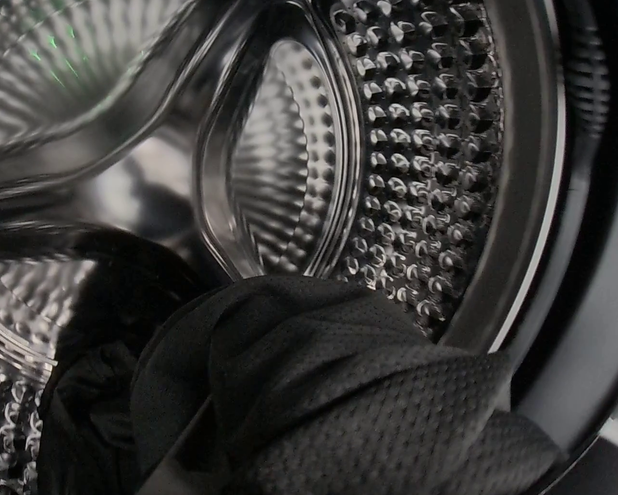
**what is distance of the drum seen at column 79, row 69 to the camera
I need it in millimeters. Roughly is fine. Just the number.**
106

**Of pixel column 83, row 199 and pixel column 144, row 272, which one is farther from the camera?**
pixel column 144, row 272

**distance the drum seen at column 79, row 69 and pixel column 142, row 208
I need it in millimeters. Roughly is fine. Just the number.**
124

**What is the distance between the camera and pixel column 91, row 104? I need it in millimeters. Roughly is fine. Just the number.**
119

**Where along the depth axis is pixel column 143, row 234, counting from the camera? I need it in millimeters. Roughly is fine. Just the number.**
169

**What's the straight distance from pixel column 236, row 236 over to pixel column 83, row 199? I need it in millimeters. Roughly is fine. Just the number.**
142

**What's the depth of pixel column 236, row 236 in this frame? I need it in millimeters. Roughly is fine. Just the number.**
239

